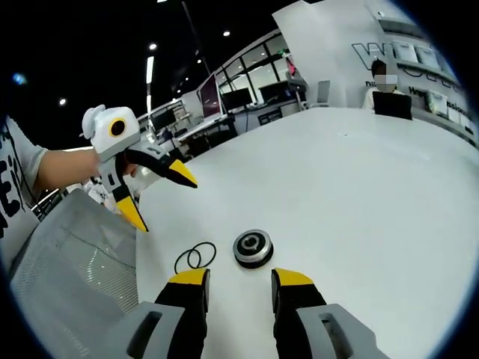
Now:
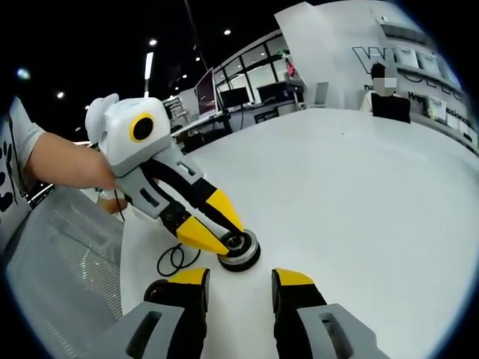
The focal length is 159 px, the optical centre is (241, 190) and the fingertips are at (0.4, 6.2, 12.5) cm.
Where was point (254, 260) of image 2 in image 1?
[267, 258]
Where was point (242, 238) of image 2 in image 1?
[257, 239]
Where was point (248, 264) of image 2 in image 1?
[261, 262]
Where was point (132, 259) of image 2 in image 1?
[149, 261]
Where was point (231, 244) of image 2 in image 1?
[247, 244]
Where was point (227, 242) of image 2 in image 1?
[243, 242]
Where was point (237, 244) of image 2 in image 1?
[252, 244]
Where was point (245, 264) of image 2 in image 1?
[259, 262]
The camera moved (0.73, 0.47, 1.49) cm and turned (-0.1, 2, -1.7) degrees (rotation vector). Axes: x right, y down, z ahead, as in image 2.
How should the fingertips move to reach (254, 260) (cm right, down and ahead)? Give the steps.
Same point in image 1: (267, 258)
Lens distortion: small
With the camera's turn undone = (267, 258) rotated by (0.1, -2, 1.7) degrees = (259, 258)
Parallax in x = 259 - 254 = 5 px, too small to triangulate
Estimated depth ≈ 13.6 cm
Right of the camera ≈ 1.2 cm
Down from the camera ≈ 6.4 cm
From the fingertips = (right, down, depth) - fingertips = (1.2, 6.4, 13.6) - (0.4, 6.2, 12.5) = (0.8, 0.2, 1.1) cm
If I closed now, would that point be between the fingertips? maybe
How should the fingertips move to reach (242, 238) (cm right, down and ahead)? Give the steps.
Same point in image 1: (257, 239)
Lens distortion: small
With the camera's turn undone = (257, 239) rotated by (0.1, -2, 1.7) degrees = (250, 239)
Parallax in x = 250 - 242 = 8 px, too small to triangulate
Estimated depth ≈ 14.5 cm
Right of the camera ≈ 0.1 cm
Down from the camera ≈ 4.6 cm
From the fingertips = (right, down, depth) - fingertips = (0.1, 4.6, 14.5) - (0.4, 6.2, 12.5) = (-0.3, -1.6, 2.0) cm
If I closed now, would that point be between the fingertips? no
